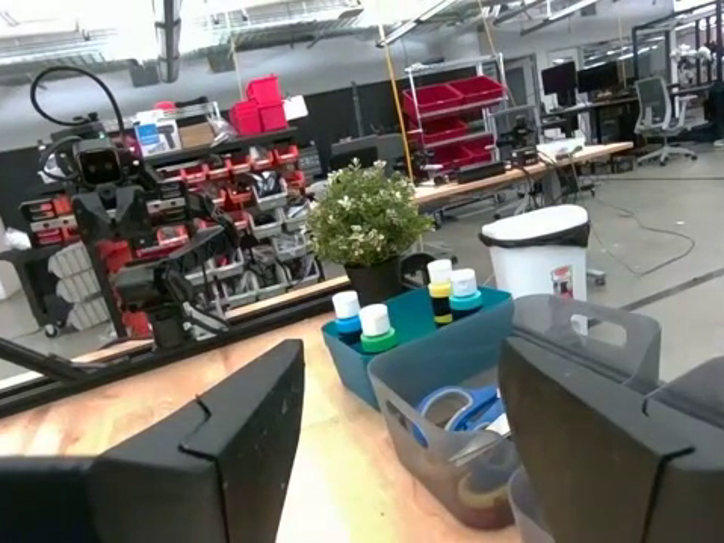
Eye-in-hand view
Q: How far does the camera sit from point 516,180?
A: 263.1 centimeters
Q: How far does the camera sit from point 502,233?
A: 213.4 centimeters
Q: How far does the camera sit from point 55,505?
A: 3.5 centimeters
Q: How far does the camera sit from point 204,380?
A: 63.5 centimeters
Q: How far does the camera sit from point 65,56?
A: 425.2 centimeters
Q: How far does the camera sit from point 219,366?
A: 66.9 centimeters
